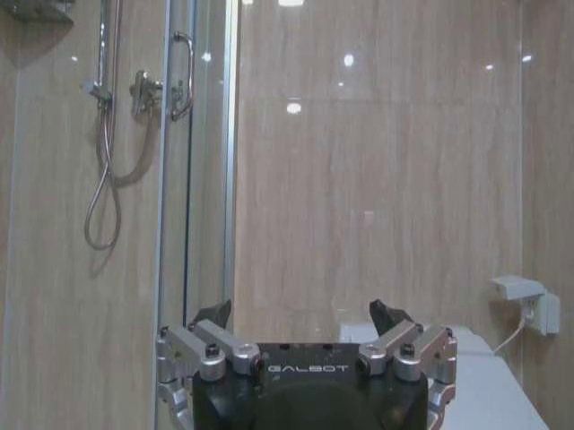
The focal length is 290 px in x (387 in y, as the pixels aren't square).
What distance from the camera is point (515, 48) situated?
3.456 ft

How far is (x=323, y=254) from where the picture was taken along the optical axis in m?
1.028

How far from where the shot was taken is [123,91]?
1.020 m

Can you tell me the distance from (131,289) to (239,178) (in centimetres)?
46.0

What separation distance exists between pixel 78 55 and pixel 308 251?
97.5 cm

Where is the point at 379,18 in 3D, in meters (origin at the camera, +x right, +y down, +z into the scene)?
(0.335, -0.568, 1.064)

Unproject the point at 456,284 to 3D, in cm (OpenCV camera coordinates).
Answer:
(58.4, 15.6, 101.1)

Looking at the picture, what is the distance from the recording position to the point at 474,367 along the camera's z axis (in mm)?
645

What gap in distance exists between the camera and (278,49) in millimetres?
1062

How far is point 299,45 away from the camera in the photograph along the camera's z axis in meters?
1.061

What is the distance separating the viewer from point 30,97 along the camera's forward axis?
1.037 metres

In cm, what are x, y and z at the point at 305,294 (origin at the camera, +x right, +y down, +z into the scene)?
(5.8, 18.2, 101.5)

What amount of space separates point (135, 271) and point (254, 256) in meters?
0.400

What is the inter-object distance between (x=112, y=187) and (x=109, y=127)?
153 mm

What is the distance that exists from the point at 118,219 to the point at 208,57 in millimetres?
515

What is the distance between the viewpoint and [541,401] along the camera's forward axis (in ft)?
3.138

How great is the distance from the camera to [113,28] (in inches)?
39.64

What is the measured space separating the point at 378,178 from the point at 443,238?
275 mm
